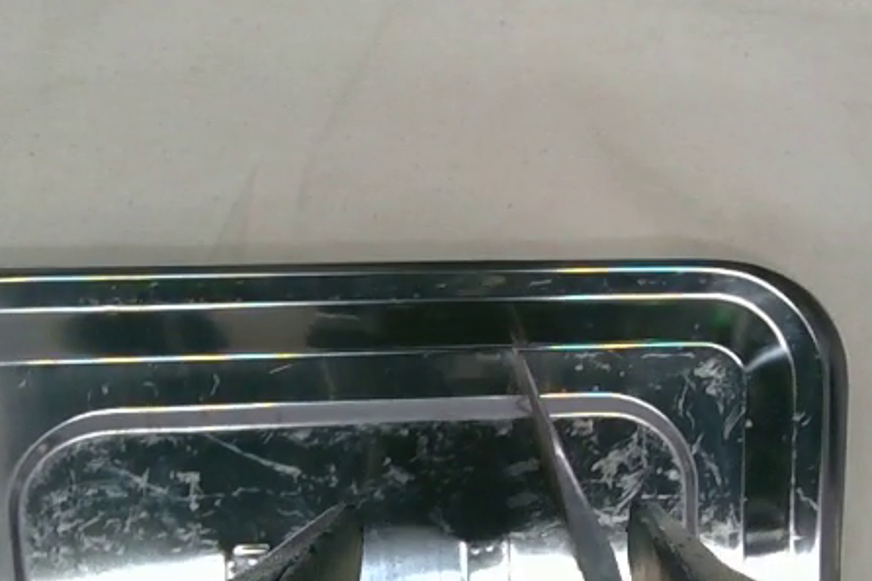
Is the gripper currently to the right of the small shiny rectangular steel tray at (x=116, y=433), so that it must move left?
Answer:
Yes.
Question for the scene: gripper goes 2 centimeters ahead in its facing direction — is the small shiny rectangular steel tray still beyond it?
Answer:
Yes.
